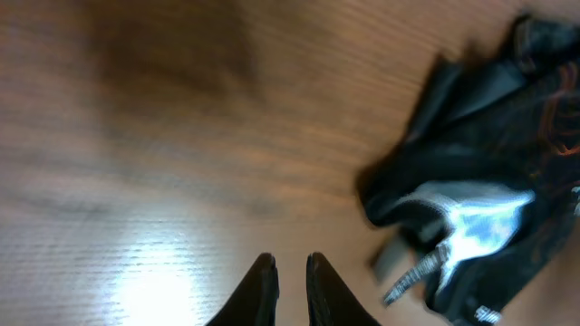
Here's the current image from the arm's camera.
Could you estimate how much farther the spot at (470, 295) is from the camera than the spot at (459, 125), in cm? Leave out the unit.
5.5

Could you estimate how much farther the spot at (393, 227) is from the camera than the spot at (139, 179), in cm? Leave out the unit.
8.3

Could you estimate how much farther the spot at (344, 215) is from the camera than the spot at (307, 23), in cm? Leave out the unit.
4.2

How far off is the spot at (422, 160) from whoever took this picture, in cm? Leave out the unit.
19.4

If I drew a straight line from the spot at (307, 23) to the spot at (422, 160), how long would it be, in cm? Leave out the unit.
11.4

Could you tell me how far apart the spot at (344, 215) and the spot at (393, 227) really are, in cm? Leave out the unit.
4.8

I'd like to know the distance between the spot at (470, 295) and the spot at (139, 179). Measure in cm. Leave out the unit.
27.6

